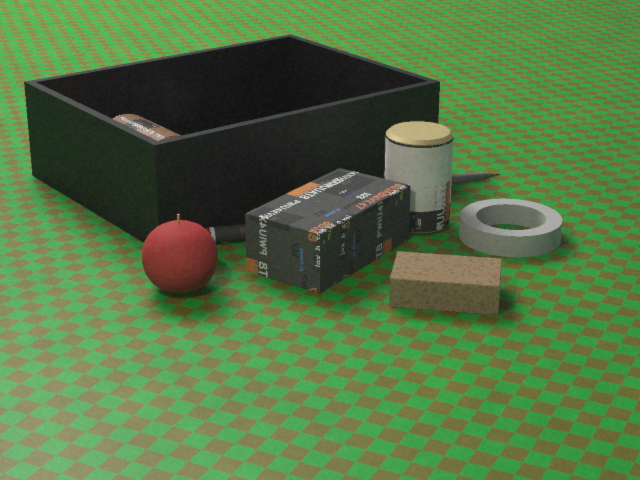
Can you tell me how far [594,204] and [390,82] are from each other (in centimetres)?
29.8

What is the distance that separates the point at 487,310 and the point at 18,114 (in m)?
0.867

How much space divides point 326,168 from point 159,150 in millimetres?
230

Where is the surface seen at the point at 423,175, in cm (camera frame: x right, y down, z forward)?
(11.1, -6.9, 134.7)

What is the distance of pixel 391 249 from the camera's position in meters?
1.337

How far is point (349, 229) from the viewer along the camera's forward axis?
1.255 m

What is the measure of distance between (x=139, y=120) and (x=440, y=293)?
0.468 meters

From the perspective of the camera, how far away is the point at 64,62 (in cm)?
204.5

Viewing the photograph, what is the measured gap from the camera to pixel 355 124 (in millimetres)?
1447

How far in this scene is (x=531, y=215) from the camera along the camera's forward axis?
1.393 metres

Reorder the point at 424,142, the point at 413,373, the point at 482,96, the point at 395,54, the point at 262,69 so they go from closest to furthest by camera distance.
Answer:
the point at 413,373 → the point at 424,142 → the point at 262,69 → the point at 482,96 → the point at 395,54

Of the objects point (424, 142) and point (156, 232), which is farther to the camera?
point (424, 142)

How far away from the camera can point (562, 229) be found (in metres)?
1.396

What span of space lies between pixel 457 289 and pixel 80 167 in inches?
19.27

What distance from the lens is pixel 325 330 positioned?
116.4 centimetres

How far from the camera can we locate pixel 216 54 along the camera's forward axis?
1649 mm

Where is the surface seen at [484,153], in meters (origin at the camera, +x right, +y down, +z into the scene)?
(0.215, -0.113, 1.635)

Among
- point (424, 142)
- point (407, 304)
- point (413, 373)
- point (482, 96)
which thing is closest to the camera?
point (413, 373)

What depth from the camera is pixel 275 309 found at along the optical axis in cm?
120.5

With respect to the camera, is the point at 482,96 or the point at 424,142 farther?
the point at 482,96

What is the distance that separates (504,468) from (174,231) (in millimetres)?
420

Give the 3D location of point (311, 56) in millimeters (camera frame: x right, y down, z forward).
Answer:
(-11, -247, 1686)
